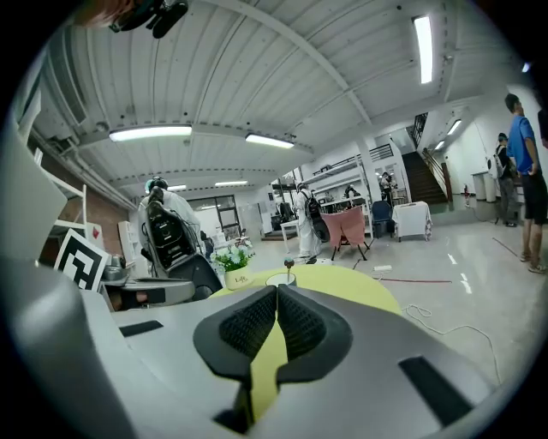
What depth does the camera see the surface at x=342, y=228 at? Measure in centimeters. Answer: 189.7 cm
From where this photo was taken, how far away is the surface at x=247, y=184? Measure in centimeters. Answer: 510.3 cm
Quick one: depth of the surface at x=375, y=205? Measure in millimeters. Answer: 2752 mm
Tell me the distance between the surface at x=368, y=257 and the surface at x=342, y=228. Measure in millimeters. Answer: 712 mm
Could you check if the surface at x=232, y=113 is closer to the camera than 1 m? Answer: no
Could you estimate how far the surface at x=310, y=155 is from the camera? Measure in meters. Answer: 4.220 m
